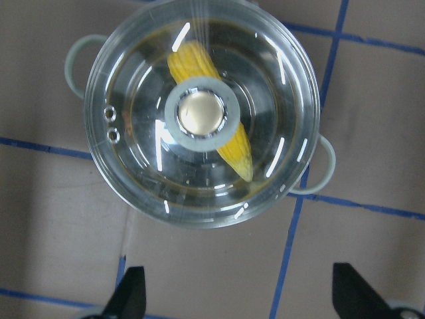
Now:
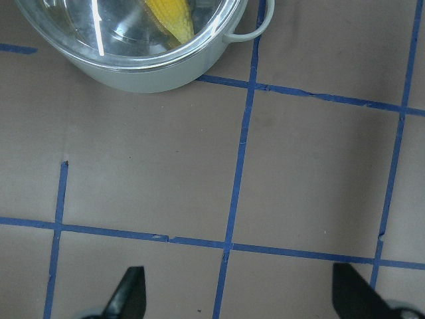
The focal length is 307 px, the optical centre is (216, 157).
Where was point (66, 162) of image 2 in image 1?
[124, 257]
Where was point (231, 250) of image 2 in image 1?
out of view
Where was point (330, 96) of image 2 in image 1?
[378, 207]
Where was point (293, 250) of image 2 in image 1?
out of view
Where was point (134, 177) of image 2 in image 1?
[185, 272]
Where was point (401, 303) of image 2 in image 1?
out of view
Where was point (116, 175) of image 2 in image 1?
[169, 270]
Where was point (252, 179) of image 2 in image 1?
[294, 281]
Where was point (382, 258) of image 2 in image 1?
out of view
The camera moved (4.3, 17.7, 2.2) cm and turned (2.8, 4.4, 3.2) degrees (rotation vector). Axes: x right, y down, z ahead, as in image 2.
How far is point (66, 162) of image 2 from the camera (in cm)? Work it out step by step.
In image 1: (124, 257)
Lens distortion: small
Without the rotation = (124, 257) rotated by (-2.8, -4.4, -3.2) degrees = (102, 283)
Shift in y = 283 - 162 = 121 px
Pixels from centre = 283 - 157 = 126 px
Depth = (focal length × move down - pixels from centre × move ahead) / shift = (307 × 17.7 - 126 × 2.2) / 121 = (5433.9 - 277.2) / 121 = 5156.7 / 121 = 42.6 cm
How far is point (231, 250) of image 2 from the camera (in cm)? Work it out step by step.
In image 1: out of view, so can't triangulate
Depth ≈ 45.7 cm
